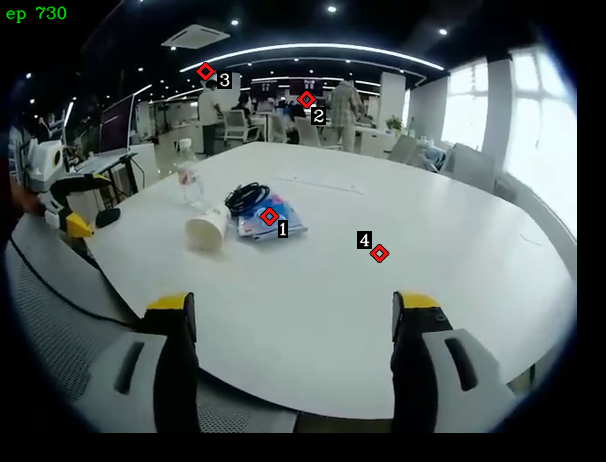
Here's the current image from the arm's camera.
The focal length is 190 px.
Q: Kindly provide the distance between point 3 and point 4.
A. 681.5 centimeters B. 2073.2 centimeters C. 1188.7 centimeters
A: A
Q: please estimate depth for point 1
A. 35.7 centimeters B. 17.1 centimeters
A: A
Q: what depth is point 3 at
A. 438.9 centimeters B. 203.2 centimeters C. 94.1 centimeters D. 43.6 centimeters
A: A
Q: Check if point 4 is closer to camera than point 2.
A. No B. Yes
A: B
